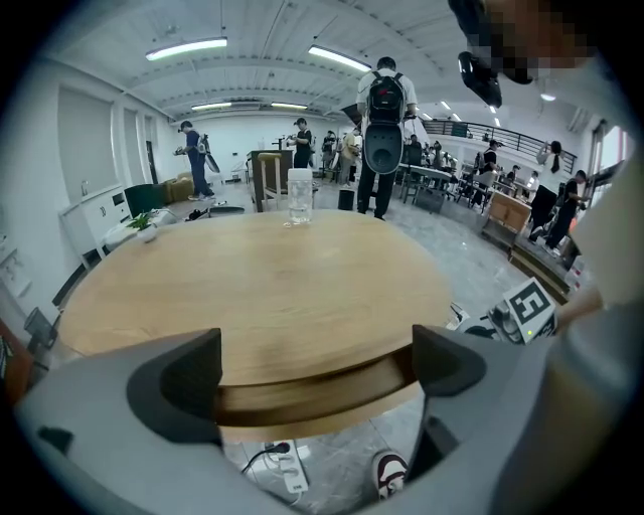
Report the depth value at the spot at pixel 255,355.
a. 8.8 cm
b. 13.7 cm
b. 13.7 cm
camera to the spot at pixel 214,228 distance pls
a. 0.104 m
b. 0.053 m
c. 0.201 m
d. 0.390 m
d. 0.390 m
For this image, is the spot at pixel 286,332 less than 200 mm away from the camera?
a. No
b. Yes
b. Yes
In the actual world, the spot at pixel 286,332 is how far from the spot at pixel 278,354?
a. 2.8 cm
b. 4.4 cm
a. 2.8 cm
